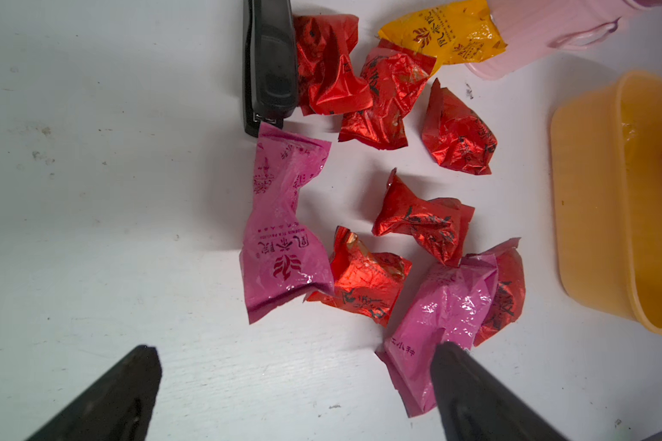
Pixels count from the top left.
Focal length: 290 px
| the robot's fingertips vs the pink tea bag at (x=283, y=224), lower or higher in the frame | lower |
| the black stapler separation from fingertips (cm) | 16.6 |
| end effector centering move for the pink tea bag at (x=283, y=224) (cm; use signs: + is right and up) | (-0.9, +0.1) |
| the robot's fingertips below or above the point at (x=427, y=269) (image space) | below |
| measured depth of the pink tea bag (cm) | 16.1 |
